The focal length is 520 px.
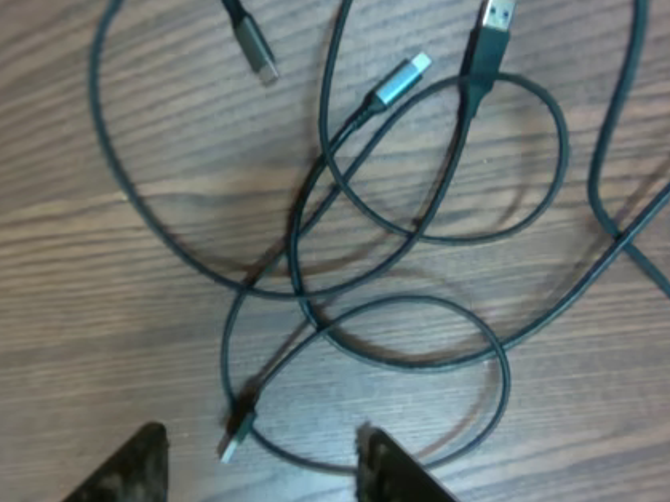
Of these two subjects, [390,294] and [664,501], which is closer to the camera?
[390,294]

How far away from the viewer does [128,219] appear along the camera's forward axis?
244mm

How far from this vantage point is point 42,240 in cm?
24.5

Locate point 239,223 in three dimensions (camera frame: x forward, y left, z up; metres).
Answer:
(0.248, 0.047, 0.013)

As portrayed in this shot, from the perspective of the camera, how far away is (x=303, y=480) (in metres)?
0.28

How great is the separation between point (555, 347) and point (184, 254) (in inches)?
7.38

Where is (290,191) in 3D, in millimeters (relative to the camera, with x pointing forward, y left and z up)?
(245, 22, 28)

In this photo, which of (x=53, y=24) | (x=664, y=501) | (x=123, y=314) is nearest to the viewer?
(x=53, y=24)

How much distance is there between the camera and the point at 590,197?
0.818 feet

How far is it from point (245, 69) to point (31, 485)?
259 millimetres

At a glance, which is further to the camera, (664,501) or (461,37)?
(664,501)

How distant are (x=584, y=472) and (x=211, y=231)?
9.05 inches

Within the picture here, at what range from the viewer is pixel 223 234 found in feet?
0.81

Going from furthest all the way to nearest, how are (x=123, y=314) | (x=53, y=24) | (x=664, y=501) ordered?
(x=664, y=501) → (x=123, y=314) → (x=53, y=24)

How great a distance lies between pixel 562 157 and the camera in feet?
0.79

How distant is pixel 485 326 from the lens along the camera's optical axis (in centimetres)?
26.1

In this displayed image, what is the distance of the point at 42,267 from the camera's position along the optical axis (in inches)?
9.75

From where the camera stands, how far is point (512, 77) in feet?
0.75

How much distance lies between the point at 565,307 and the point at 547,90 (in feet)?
0.33

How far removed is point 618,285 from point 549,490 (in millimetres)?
114

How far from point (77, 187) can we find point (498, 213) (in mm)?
200

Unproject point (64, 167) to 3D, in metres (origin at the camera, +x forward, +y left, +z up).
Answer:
(0.238, 0.131, 0.041)

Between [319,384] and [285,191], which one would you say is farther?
[319,384]
